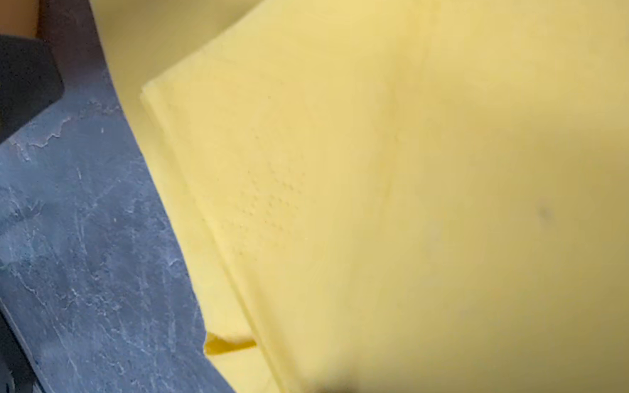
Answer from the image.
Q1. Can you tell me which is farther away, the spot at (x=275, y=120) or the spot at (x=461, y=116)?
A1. the spot at (x=275, y=120)

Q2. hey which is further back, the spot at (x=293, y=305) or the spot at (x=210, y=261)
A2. the spot at (x=210, y=261)

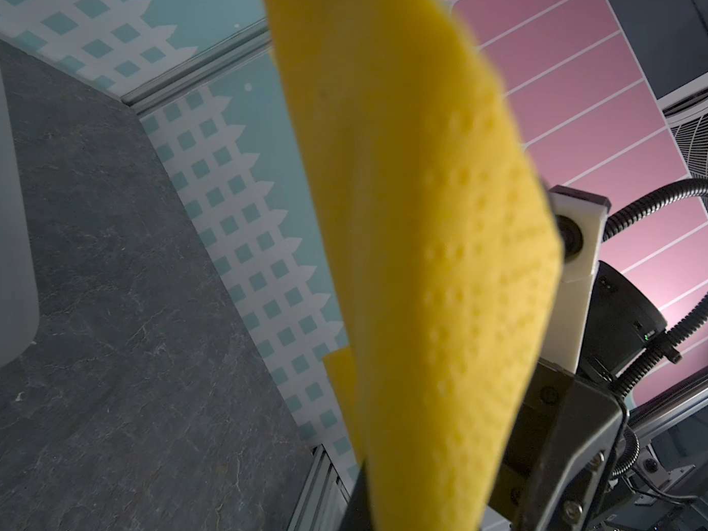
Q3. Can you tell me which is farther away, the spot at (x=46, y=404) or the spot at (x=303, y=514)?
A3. the spot at (x=303, y=514)

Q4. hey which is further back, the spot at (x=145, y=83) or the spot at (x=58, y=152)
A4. the spot at (x=145, y=83)

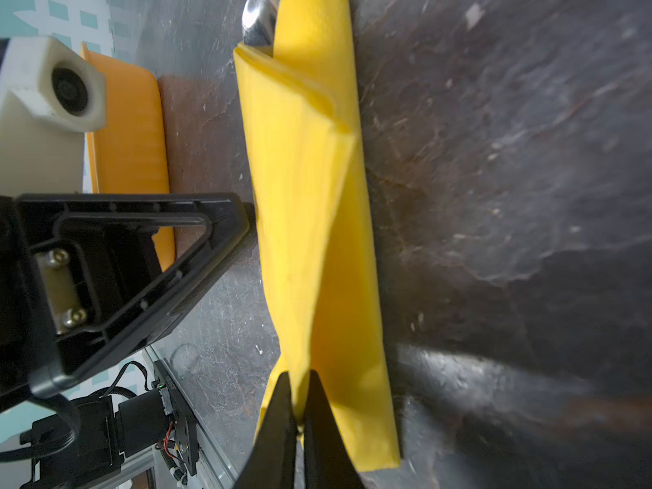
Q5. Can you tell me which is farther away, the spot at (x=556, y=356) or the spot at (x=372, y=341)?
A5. the spot at (x=372, y=341)

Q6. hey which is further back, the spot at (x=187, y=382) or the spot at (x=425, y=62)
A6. the spot at (x=187, y=382)

